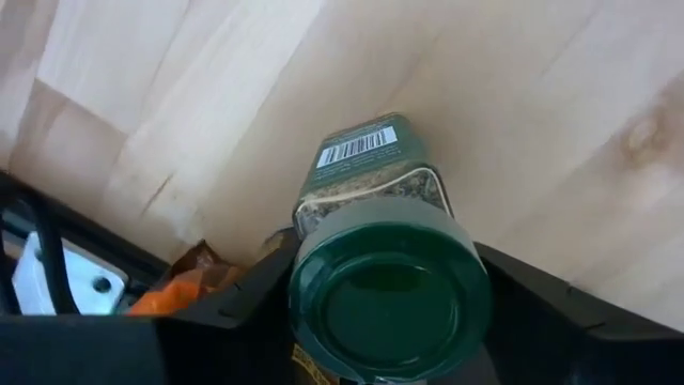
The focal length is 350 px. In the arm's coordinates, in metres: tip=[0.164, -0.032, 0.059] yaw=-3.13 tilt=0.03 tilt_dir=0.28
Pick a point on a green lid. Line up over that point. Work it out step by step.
Green lid: pixel (391, 304)
Spot straight below the gripper: (377, 256)
Offset right in the image ≈ 0.001 m
Offset up in the image ≈ 0.008 m, ignoring height (the point only appears below the landing spot because of the viewpoint)
Image right, in the arm's axes = (cos(yaw), sin(yaw)) = (cos(-3.13), sin(-3.13)) = (-1.000, -0.012)
Image up, in the arm's axes = (-sin(yaw), cos(yaw)) = (0.012, -1.000)
Move = offset right × image right + offset up × image up = 0.001 × (-1.000, -0.012) + 0.008 × (0.012, -1.000) = (-0.001, -0.008) m
Goal = tip + move = (0.164, -0.032) + (-0.001, -0.008) = (0.163, -0.040) m
Length of the move = √((-0.001)² + (-0.008)²) = 0.008 m
Already lined up (within 0.02 m)? 0.008 < 0.02, so yes
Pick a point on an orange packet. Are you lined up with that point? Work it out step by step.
Orange packet: pixel (175, 289)
Spot straight below the gripper: (377, 256)
Offset right in the image ≈ -0.090 m
Offset up in the image ≈ -0.039 m
Image right, in the arm's axes = (cos(yaw), sin(yaw)) = (cos(-3.13), sin(-3.13)) = (-1.000, -0.012)
Image up, in the arm's axes = (-sin(yaw), cos(yaw)) = (0.012, -1.000)
Move = offset right × image right + offset up × image up = -0.090 × (-1.000, -0.012) + (-0.039) × (0.012, -1.000) = (0.090, 0.040) m
Goal = tip + move = (0.164, -0.032) + (0.090, 0.040) = (0.254, 0.008) m
Length of the move = √(0.090² + 0.040²) = 0.098 m
Lined up (within 0.02 m)? 0.098 ≥ 0.02, so no
